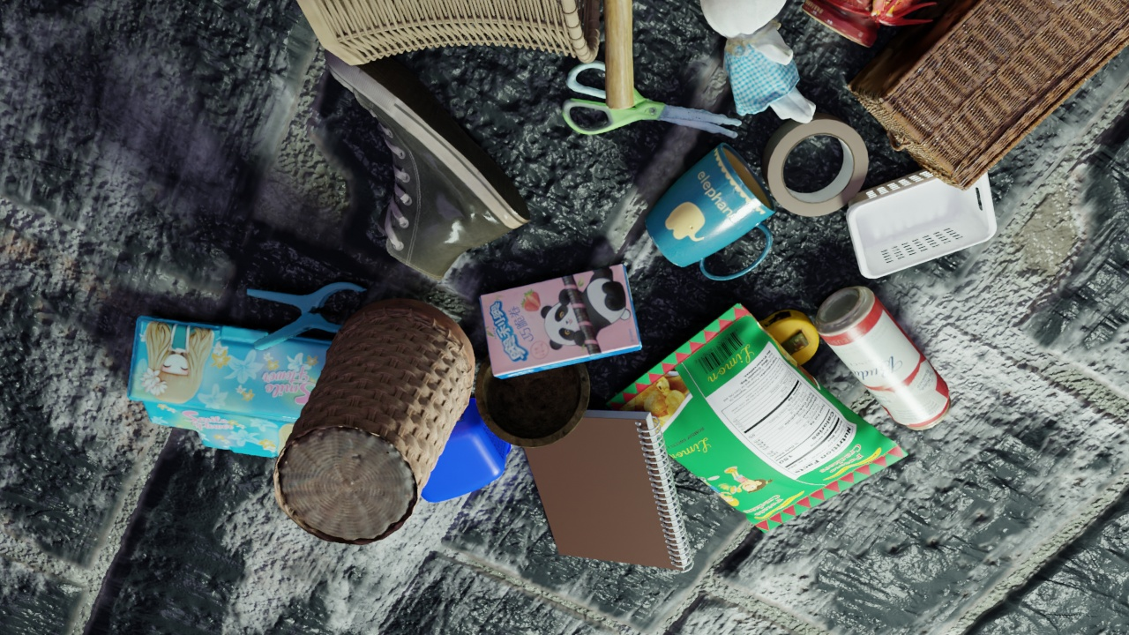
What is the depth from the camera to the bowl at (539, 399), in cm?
86.4
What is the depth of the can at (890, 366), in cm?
84.5
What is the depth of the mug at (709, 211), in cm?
76.9
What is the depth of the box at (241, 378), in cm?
88.6
